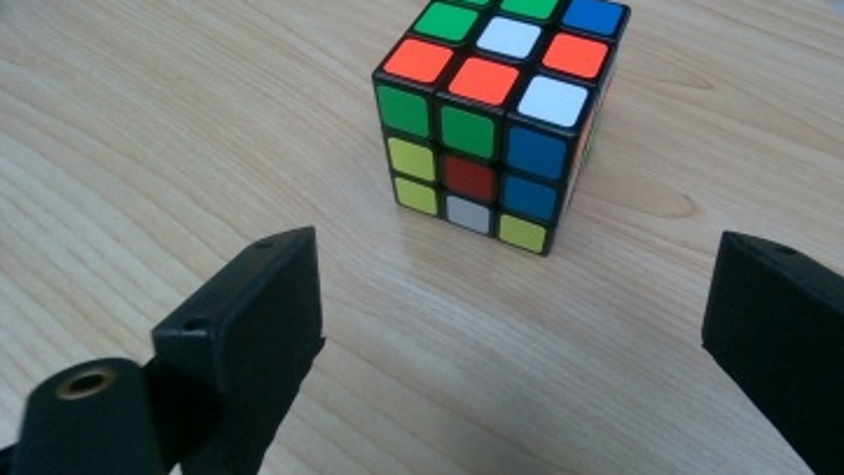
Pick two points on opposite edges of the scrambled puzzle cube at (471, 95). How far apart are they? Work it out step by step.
Real span ~ 5.6 cm
Edges: (378, 65), (590, 133)
Span in pixels = sqrt((590 - 378)**2 + (133 - 65)**2) = 223 px
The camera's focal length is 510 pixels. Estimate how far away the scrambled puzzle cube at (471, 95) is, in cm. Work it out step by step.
Depth = focal length * real span / span in pixels = 510 * 5.6 / 223 = 12.8 cm
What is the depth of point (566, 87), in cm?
12.6
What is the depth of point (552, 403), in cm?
14.0
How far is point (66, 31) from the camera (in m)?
0.234
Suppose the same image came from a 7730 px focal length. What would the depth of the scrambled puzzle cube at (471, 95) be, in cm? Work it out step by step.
Depth = focal length * real span / span in pixels = 7730 * 5.6 / 223 = 194.1 cm
